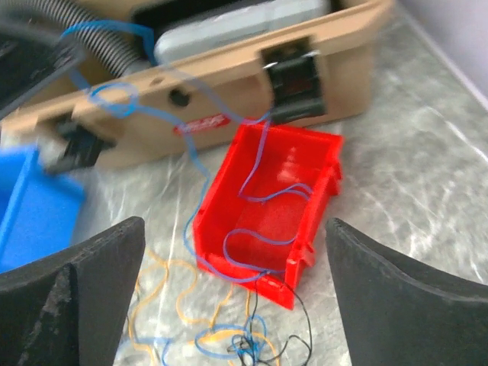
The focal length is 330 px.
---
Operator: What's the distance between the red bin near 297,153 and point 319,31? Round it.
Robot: 14 cm
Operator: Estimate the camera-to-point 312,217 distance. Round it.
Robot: 32 cm
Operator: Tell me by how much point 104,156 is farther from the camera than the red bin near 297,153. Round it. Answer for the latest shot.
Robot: 9 cm
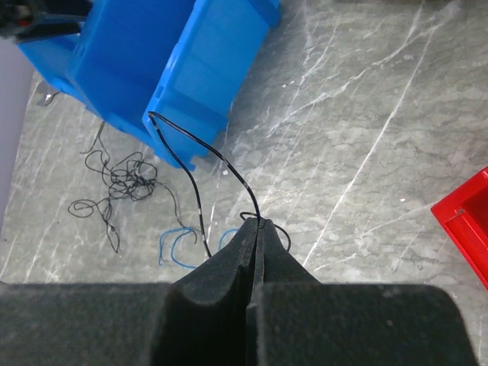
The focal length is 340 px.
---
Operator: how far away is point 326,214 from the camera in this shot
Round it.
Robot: 33 cm
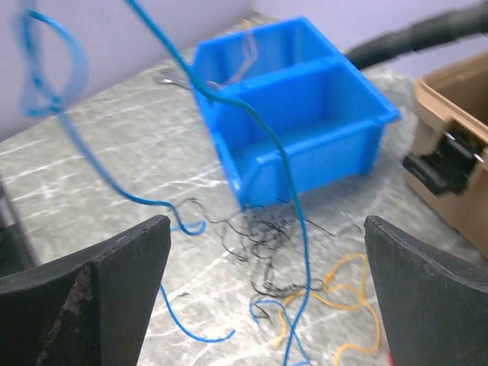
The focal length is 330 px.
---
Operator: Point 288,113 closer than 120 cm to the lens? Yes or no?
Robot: yes
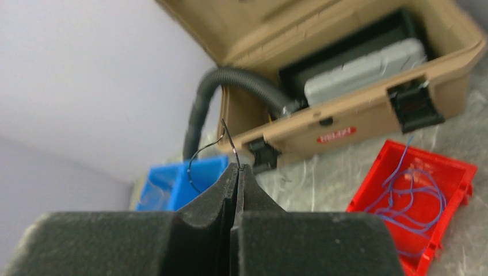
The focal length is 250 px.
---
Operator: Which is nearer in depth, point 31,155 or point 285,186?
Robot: point 285,186
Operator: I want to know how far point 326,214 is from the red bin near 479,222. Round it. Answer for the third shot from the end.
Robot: 14 cm
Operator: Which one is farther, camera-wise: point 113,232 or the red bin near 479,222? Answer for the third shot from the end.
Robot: point 113,232
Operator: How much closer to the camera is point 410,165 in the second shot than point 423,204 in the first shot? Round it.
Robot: 7 cm
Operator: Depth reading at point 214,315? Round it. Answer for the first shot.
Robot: 39 cm
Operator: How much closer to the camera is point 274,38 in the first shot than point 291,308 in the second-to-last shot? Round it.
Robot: 10 cm
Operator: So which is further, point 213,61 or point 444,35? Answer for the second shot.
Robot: point 213,61
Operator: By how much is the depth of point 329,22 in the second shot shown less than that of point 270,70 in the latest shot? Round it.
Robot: 25 cm
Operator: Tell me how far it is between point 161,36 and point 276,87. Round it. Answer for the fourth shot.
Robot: 31 cm
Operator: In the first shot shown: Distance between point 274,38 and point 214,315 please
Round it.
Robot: 31 cm
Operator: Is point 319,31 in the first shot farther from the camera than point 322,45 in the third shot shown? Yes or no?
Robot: no
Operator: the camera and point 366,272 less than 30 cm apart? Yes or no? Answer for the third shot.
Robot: no
